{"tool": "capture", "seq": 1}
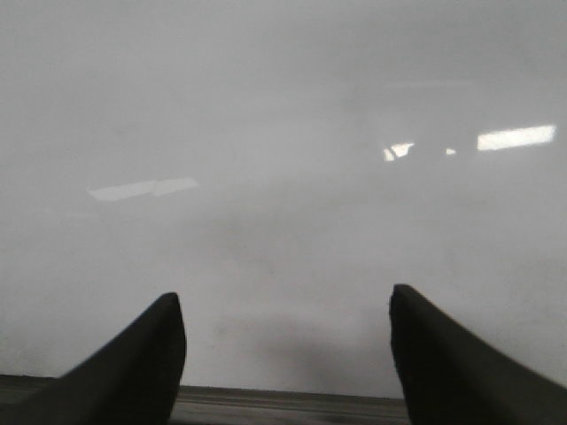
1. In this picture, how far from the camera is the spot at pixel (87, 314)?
23.9 centimeters, roughly.
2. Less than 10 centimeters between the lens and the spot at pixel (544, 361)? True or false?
False
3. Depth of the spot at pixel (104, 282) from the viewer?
23.0 centimeters from the camera.
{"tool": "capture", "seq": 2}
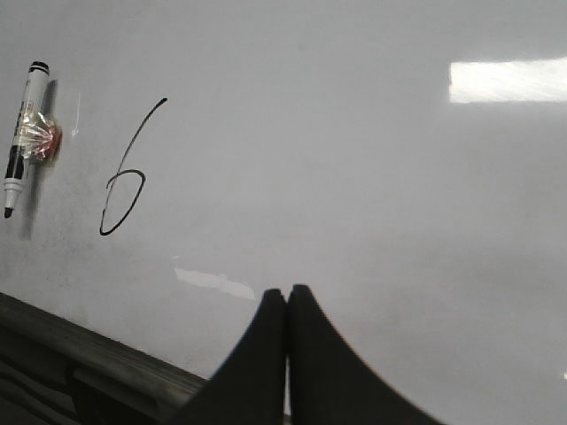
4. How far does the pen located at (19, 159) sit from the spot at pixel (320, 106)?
Estimated: 25.6 centimeters.
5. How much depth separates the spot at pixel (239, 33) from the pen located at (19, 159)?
Around 4.7 centimeters deeper.
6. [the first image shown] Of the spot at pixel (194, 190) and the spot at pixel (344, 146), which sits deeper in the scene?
The spot at pixel (194, 190) is further away.
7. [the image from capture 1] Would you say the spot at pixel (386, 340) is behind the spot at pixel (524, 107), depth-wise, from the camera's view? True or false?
True
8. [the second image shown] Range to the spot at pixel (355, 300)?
The spot at pixel (355, 300) sits about 22.1 centimeters away.
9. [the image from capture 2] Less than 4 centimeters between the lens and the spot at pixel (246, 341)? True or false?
False
